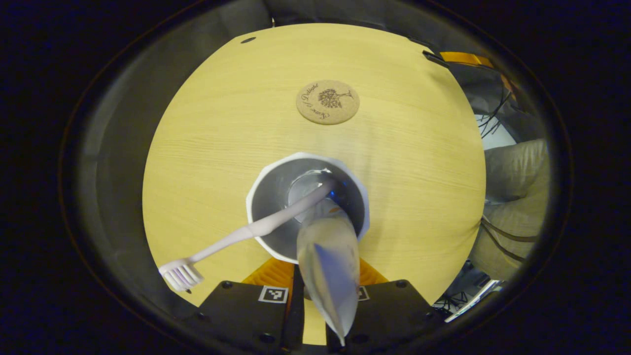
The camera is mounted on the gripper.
> How far does the wooden desktop near (207, 148) lie from the point of view of this shot? In cm, please. Roughly is fine.
~24 cm
> Distance of the spot at pixel (373, 132) from the lens? In cm, please. Roughly is fine.
~21 cm
> Looking at this photo, what's the depth of the round cork coaster near (327, 102)? In cm, please. Roughly is fine.
~22 cm
> how far away is the spot at pixel (300, 283) from the camera in this shot
In cm, please. Roughly is fine.
~7 cm
> How far is the spot at pixel (237, 86) from where the picture was taken? In cm, please. Roughly is fine.
~25 cm
> What's the depth to the spot at pixel (368, 256)? In cm, please. Roughly is fine.
~20 cm
